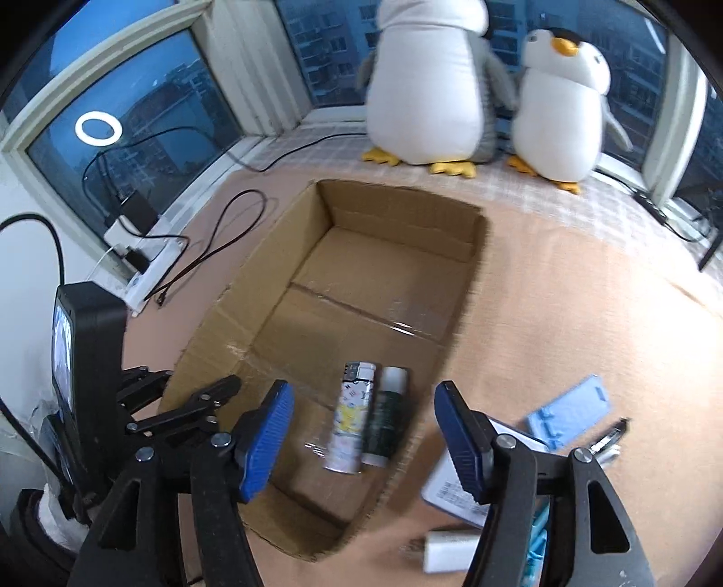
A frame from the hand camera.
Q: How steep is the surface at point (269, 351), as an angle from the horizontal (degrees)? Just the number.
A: 1
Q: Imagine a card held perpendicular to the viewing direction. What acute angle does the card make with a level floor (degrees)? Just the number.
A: 34
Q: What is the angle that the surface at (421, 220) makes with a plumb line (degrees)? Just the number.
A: 8
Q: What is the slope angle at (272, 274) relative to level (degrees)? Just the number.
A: 85
